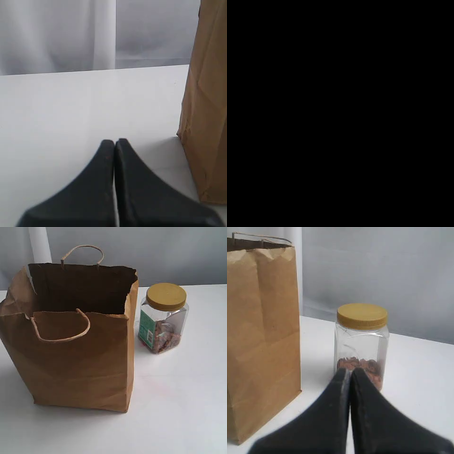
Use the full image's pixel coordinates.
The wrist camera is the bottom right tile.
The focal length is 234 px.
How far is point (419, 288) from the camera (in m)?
0.78
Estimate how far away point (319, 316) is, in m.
1.01
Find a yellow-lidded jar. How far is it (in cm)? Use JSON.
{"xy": [361, 346], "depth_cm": 41.2}
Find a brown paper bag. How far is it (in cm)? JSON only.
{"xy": [247, 337], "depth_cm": 31.0}
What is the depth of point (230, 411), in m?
0.32
